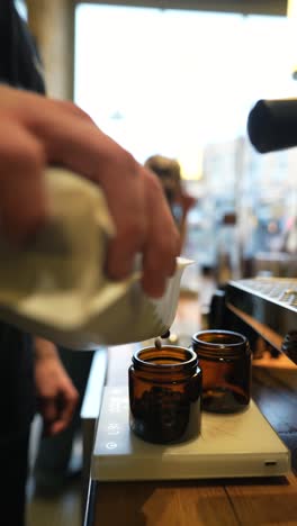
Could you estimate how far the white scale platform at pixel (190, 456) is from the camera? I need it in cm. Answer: 48.6
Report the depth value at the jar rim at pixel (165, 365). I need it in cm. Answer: 49.7
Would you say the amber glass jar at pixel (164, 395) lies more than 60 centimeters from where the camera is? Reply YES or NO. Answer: NO.
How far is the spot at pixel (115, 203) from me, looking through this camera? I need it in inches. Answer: 13.3
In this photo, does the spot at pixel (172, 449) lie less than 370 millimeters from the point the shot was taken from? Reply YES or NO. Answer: NO.
